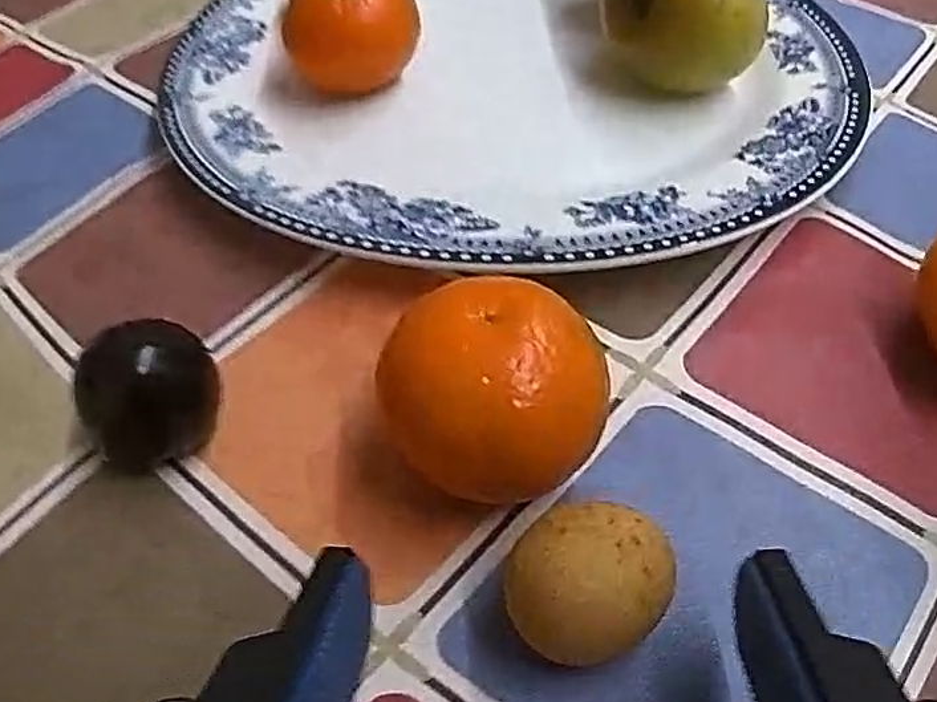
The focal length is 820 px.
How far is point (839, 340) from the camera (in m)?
0.177
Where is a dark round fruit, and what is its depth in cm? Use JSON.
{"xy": [145, 376], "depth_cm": 13.5}
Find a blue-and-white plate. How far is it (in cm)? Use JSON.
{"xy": [512, 149], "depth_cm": 21.1}
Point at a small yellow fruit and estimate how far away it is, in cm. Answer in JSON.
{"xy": [587, 580], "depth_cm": 11.6}
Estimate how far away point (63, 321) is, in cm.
17.1
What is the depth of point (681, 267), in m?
0.189
